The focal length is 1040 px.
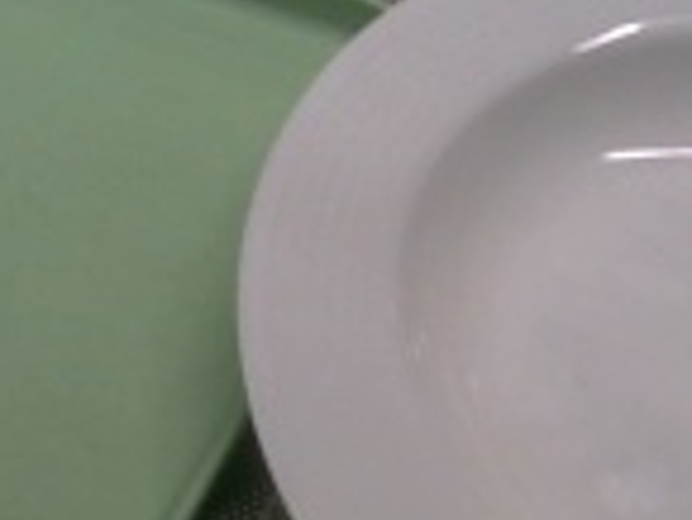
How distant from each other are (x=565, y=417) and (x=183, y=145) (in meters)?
0.116

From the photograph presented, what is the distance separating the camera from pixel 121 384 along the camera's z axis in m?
0.220

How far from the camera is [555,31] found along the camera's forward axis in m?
0.245

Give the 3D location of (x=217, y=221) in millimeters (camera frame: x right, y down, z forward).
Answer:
(-31, -9, 248)

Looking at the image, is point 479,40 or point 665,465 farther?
point 479,40

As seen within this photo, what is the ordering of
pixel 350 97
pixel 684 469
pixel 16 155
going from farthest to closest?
pixel 16 155
pixel 350 97
pixel 684 469

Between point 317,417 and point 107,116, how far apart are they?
0.120m

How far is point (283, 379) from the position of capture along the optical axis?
0.186m

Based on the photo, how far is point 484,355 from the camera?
0.216 m

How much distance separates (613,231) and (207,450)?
0.337ft

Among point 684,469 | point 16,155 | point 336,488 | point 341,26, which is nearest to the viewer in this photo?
point 336,488

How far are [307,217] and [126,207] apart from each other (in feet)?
0.201

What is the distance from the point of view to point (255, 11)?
288 millimetres

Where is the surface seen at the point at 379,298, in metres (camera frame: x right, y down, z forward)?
(0.006, 0.008, 0.203)

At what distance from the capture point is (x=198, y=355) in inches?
8.87

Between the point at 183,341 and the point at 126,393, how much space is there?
0.018 meters

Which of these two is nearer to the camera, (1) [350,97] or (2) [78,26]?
(1) [350,97]

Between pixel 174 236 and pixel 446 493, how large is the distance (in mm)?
99

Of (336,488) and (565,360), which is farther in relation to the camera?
(565,360)

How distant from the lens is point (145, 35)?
284mm

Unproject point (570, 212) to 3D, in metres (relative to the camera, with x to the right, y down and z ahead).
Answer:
(0.051, -0.010, 0.240)

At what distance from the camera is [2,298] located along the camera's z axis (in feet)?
0.765

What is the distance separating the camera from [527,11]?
247 mm
